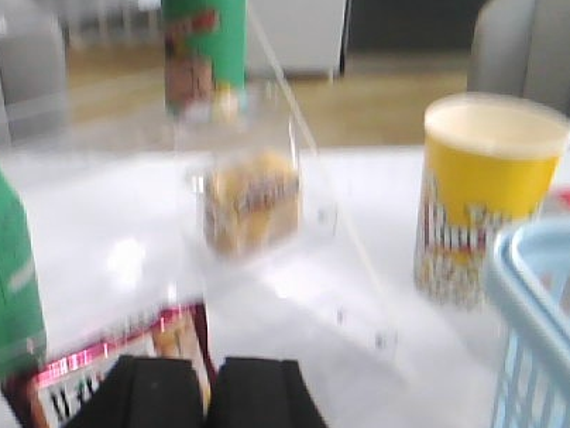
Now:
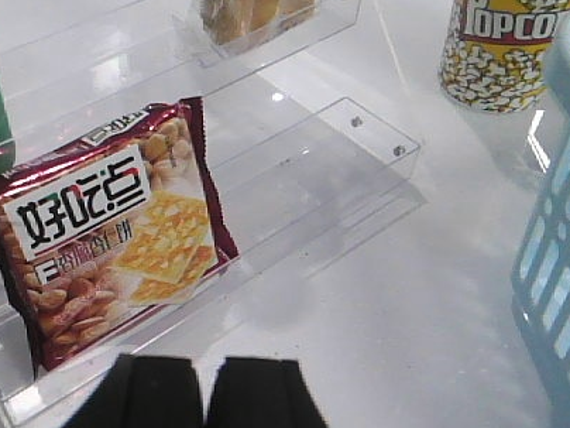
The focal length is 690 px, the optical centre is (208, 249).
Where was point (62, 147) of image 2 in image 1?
[87, 341]
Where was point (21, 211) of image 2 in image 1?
[52, 396]
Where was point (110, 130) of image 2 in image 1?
[128, 327]
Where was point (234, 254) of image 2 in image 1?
out of view
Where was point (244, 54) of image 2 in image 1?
[241, 266]
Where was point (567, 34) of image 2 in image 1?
[495, 253]
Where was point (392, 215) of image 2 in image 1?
[378, 400]
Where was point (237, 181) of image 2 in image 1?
hidden
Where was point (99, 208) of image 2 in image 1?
hidden
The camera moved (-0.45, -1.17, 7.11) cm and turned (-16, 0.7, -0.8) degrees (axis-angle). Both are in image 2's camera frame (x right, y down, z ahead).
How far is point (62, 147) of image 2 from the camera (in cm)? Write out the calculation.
Match in image 1: (87, 341)
Lens distortion: small
With the camera's turn undone = (87, 341) rotated by (16, -0.7, 0.8) degrees = (78, 145)
Parallax in x = 78 - 62 = 16 px
Pixels from centre = 78 - 208 = -130 px
Depth = (focal length * move right - pixels from centre * move ahead) / parallax = (690 * (-0.45) - (-130) * 7.11) / 16 = (-310.5 - (-924.3)) / 16 = 613.8 / 16 = 38.4 cm
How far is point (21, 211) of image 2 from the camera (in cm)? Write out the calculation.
Match in image 1: (52, 396)
Lens distortion: small
With the camera's turn undone = (52, 396) rotated by (16, -0.7, 0.8) degrees = (45, 199)
Parallax in x = 45 - 21 = 24 px
Pixels from centre = 45 - 208 = -163 px
Depth = (focal length * move right - pixels from centre * move ahead) / parallax = (690 * (-0.45) - (-163) * 7.11) / 24 = (-310.5 - (-1158.93)) / 24 = 848.43 / 24 = 35.4 cm
